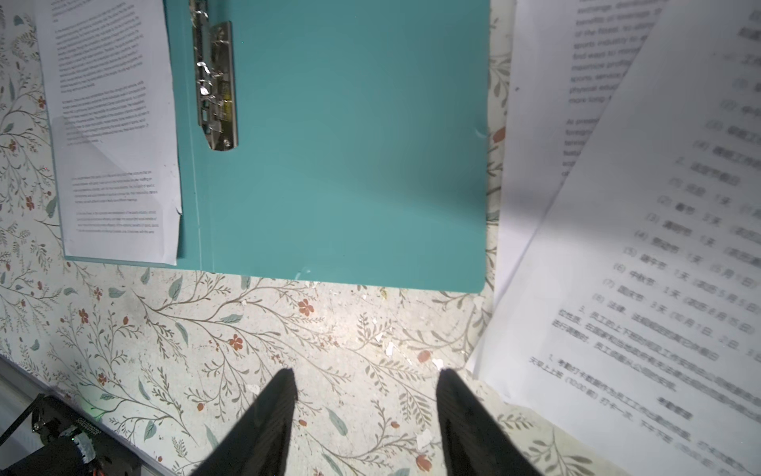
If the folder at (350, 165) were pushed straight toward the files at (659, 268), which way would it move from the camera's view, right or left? right
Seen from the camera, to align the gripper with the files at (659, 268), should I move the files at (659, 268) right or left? left
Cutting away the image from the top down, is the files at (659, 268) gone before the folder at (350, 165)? no
